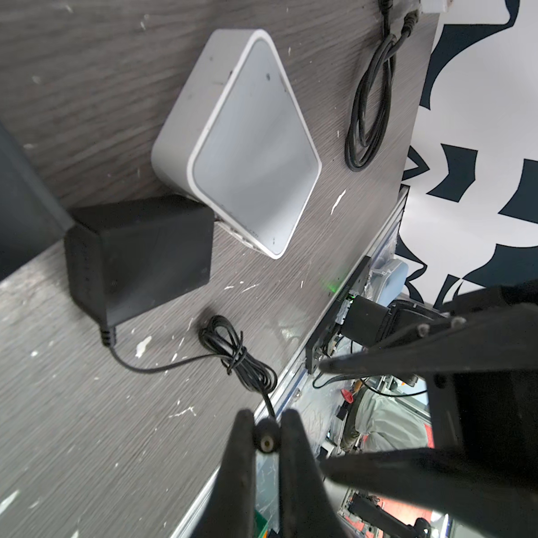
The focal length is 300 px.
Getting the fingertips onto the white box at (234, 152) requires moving 0 inches left, 3 inches up and 3 inches forward.
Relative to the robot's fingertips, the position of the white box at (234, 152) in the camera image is higher.
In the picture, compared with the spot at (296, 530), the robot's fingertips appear higher.
